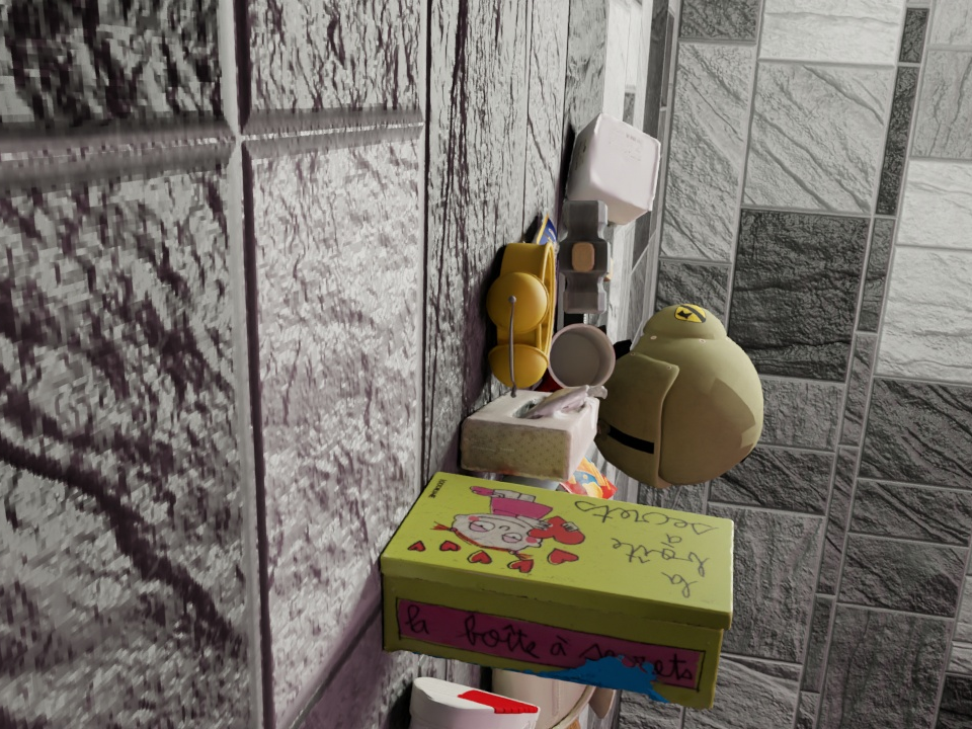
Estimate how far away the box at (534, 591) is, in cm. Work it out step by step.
Edge pixels: (383, 551), (732, 618)
True size ≈ 23.9 cm
Size in pixels = √((732 − 383)² + (618 − 551)²) = 355 px
Focal length ≈ 930 px
Depth = focal length × true size / size in pixels = 930 × 23.9 / 355 = 62.6 cm
